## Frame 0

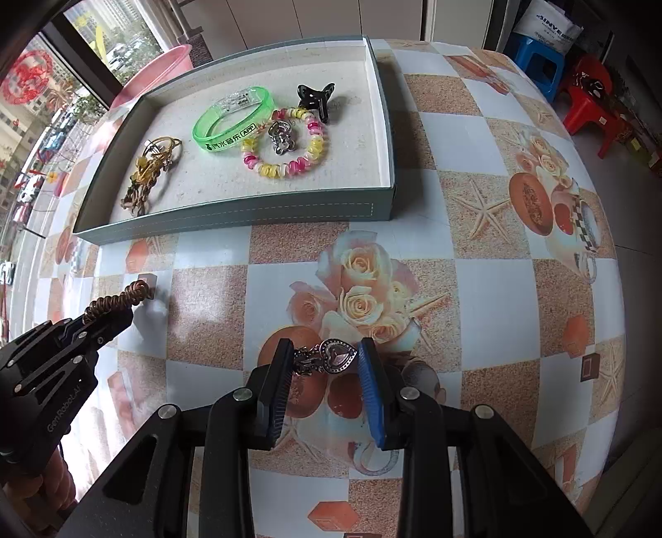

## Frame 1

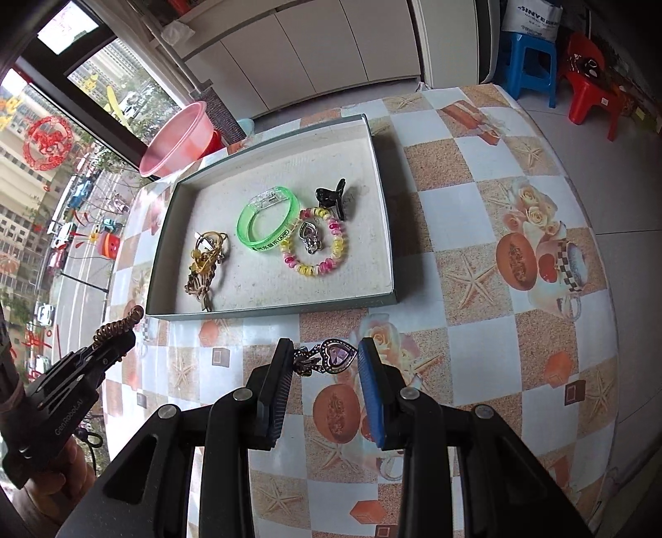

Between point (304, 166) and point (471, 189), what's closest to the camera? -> point (471, 189)
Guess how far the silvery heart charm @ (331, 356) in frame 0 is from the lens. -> approx. 12.3 centimetres
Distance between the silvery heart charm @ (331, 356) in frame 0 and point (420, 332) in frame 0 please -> approx. 5.2 centimetres
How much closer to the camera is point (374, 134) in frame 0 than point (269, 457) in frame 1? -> 3.4 centimetres
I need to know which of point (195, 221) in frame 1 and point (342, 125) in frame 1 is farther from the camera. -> point (195, 221) in frame 1
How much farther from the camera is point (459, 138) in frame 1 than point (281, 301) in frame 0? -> 7.9 centimetres
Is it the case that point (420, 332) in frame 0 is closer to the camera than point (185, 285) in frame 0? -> yes
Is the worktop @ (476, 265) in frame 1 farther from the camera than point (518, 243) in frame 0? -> yes
